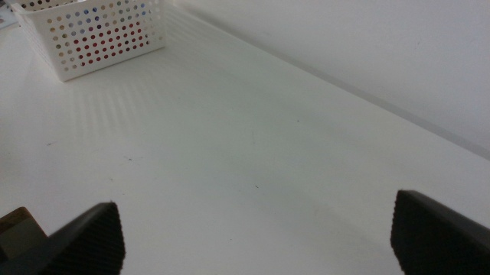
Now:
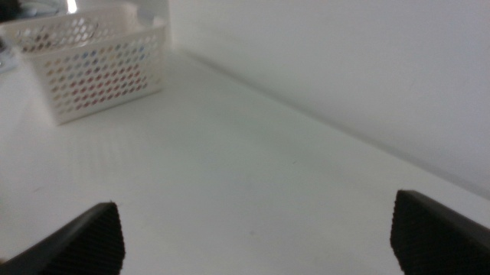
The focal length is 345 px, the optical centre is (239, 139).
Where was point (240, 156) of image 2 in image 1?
[242, 115]
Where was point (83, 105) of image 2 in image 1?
[87, 62]
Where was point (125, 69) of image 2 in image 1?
[127, 26]
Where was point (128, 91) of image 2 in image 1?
[131, 48]
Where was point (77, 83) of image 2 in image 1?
[80, 40]
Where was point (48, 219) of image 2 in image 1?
[60, 173]
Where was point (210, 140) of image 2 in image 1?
[213, 98]
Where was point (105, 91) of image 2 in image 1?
[108, 48]
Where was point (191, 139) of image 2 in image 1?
[194, 97]
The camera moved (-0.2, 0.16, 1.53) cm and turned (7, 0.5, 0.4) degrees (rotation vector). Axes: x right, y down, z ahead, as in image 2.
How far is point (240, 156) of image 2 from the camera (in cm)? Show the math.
In image 1: (242, 115)
Lens distortion: small
With the camera's turn undone = (242, 115) rotated by (-7, -0.5, -0.4) degrees = (239, 157)
Disparity in x = 239 − 240 = -1 px, too small to triangulate
Estimated depth ≈ 57.5 cm
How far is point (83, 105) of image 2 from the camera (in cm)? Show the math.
In image 1: (87, 62)
Lens distortion: small
With the camera's turn undone = (87, 62) rotated by (-7, -0.5, -0.4) degrees = (86, 106)
Disparity in x = 86 − 83 = 3 px, too small to triangulate
Estimated depth ≈ 63.8 cm
